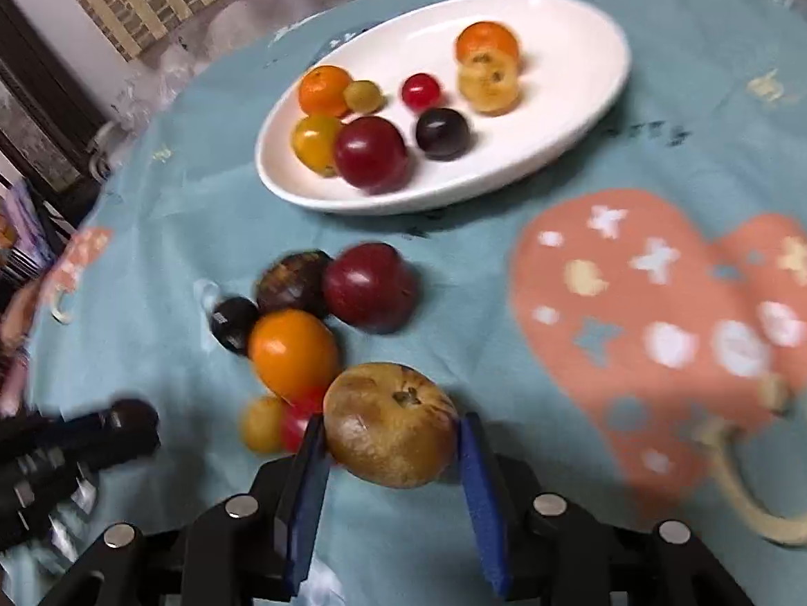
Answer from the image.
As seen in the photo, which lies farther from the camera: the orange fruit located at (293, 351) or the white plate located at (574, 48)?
I'd go with the white plate.

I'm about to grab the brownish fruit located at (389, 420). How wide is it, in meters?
Around 0.036m, I'd say.

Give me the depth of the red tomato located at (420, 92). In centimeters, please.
24.0cm from the camera.

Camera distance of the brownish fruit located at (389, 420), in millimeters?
It's roughly 109mm from the lens.

